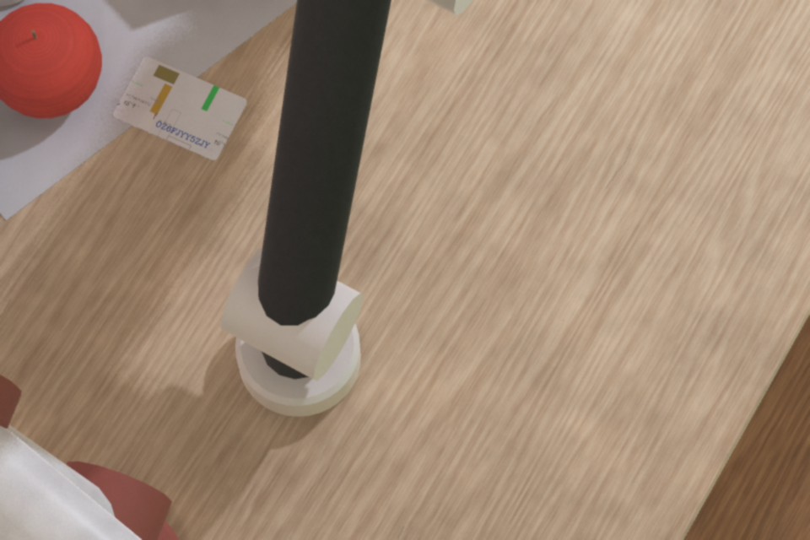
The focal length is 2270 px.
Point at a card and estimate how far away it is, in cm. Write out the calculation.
Position in the image: (180, 108)
Opposite edges: (128, 85), (231, 130)
Size in pixels = sqrt((231 - 128)^2 + (130 - 85)^2) = 112 px
Real size ≈ 8.5 cm
Depth = focal length * real size / size in pixels = 2270 * 8.5 / 112 = 172.3 cm
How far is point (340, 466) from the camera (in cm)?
158.8
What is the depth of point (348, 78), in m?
1.266
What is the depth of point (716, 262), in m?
1.637
